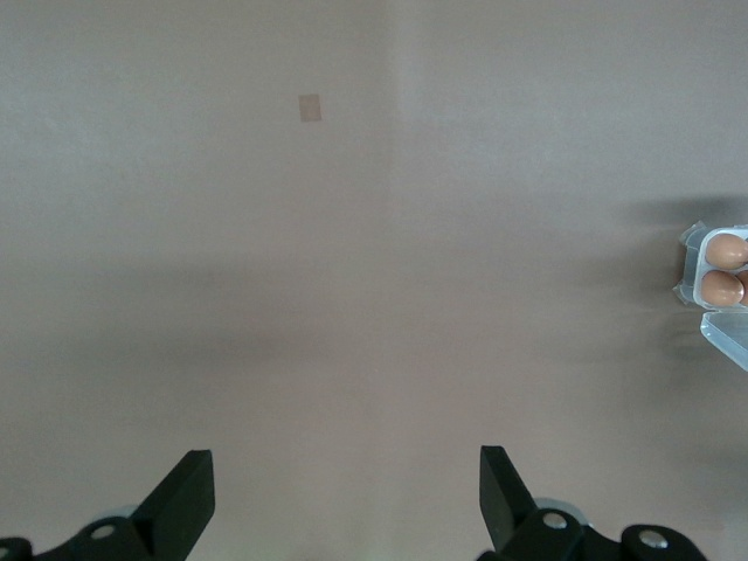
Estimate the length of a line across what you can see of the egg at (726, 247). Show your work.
Real size ~ 4.1 cm
Endpoints: (726, 234), (726, 269)
Size in the image = 269 - 234 = 35 px
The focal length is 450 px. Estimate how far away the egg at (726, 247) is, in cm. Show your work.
Distance = focal length * real size / size in the image = 450 * 4.1 / 35 = 52.7 cm
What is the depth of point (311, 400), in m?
0.594
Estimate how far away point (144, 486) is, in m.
0.613
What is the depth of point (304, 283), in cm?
56.1
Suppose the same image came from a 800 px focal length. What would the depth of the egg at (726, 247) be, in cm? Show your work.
Distance = focal length * real size / size in the image = 800 * 4.1 / 35 = 93.7 cm
